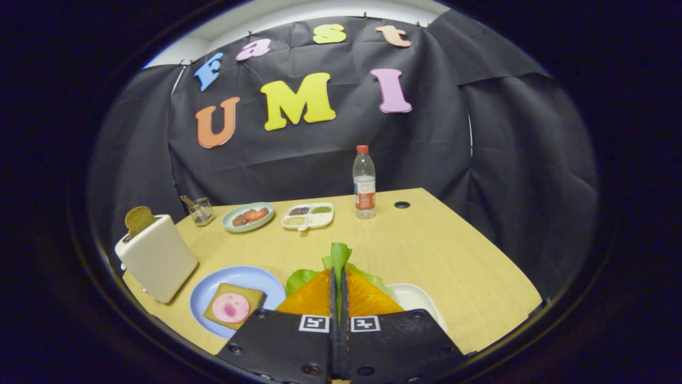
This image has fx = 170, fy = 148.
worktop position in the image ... column 441, row 256
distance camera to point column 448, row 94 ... 60.8 centimetres
